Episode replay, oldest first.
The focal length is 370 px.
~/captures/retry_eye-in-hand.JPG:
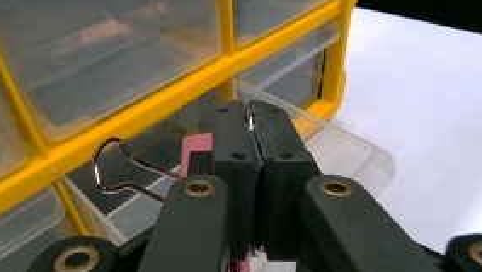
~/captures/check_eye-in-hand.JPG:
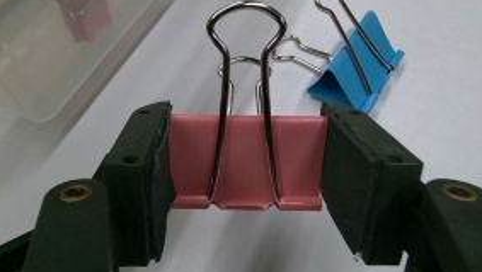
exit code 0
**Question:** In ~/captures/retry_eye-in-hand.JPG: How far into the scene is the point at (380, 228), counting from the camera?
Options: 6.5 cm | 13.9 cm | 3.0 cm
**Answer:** 6.5 cm

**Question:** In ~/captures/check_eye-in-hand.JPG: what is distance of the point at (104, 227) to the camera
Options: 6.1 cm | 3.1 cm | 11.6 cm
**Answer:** 6.1 cm

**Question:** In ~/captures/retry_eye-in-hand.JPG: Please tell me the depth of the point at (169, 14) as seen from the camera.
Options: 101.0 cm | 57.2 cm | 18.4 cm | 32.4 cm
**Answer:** 18.4 cm

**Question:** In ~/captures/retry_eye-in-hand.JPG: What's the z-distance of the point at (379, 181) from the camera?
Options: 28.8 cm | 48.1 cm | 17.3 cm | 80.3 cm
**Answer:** 17.3 cm

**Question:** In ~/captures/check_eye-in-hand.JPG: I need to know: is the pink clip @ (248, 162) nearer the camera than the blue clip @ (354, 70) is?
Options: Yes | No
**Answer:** Yes

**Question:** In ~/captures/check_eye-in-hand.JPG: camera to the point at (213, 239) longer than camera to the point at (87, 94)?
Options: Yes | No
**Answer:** No

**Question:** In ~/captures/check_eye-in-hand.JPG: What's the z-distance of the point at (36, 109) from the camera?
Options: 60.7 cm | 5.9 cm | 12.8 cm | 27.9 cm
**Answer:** 12.8 cm

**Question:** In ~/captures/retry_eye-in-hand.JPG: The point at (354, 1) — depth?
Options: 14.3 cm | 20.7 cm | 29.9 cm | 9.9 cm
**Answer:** 29.9 cm

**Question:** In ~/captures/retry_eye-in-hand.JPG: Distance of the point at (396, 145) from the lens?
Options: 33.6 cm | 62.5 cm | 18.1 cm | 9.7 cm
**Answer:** 33.6 cm

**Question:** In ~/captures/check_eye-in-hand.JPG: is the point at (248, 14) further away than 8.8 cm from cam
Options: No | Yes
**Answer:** Yes

